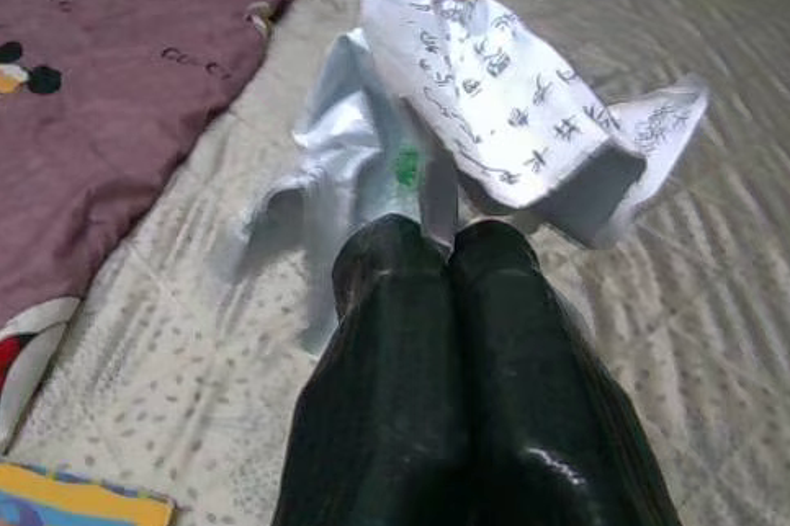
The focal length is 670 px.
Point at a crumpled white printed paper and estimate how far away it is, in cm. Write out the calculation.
Position in the image: (517, 133)
Endpoints: (370, 56), (666, 177)
Span in the image = √((666 − 370)² + (177 − 56)²) = 320 px
Real span ≈ 5.6 cm
Depth = focal length × real span ÷ span in the image = 670 × 5.6 ÷ 320 = 11.7 cm
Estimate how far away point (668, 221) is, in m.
0.648
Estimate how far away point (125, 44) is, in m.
0.828
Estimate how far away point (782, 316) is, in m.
0.555
